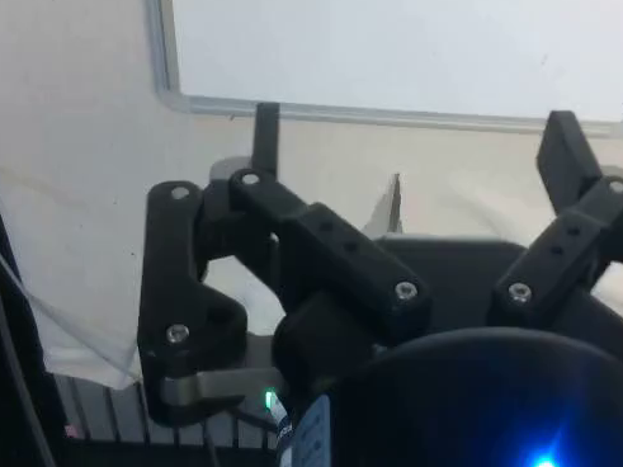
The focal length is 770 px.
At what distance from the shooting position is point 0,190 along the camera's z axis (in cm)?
72.7

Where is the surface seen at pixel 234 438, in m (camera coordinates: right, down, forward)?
(-0.108, 0.285, 1.079)

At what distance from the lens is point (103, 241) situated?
78.2cm

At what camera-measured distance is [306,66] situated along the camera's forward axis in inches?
24.21

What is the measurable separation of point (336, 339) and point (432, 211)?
23.82 inches

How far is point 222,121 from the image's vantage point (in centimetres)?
66.0

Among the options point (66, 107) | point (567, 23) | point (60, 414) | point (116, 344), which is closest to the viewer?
point (567, 23)

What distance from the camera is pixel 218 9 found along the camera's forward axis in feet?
1.90

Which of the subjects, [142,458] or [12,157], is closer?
[12,157]

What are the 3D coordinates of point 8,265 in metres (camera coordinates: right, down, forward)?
(-0.316, 0.034, 0.812)

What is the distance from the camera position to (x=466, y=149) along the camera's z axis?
0.67m

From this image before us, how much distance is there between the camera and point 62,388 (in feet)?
3.24

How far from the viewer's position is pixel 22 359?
943mm

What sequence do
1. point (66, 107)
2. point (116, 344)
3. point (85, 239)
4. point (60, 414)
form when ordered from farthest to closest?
point (60, 414) > point (116, 344) > point (85, 239) > point (66, 107)

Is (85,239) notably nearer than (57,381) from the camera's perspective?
Yes

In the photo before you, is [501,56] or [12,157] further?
[12,157]

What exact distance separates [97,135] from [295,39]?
7.93 inches

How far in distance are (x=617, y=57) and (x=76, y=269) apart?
0.56 meters

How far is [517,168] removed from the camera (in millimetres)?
686

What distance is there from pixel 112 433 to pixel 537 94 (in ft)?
2.45

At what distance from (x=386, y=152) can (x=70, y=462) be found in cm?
69.4

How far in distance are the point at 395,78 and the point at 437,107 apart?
4.7 centimetres

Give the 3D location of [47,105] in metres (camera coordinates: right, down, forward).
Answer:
(-0.221, -0.107, 0.651)
